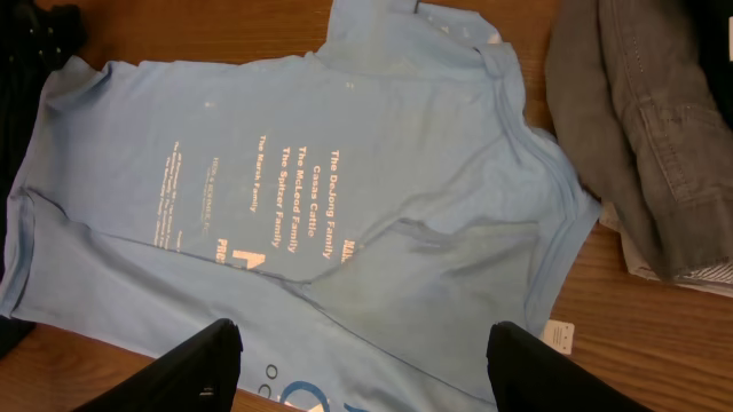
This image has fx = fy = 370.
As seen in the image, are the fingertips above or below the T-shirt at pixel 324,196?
below
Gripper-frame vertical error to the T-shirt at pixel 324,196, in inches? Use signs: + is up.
-3.3
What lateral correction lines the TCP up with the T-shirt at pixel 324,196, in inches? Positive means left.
+1.7
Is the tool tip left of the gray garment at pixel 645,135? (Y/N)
Y
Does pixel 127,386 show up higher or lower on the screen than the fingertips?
lower
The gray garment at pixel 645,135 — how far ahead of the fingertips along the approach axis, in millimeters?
167
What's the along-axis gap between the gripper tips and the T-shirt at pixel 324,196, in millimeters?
289
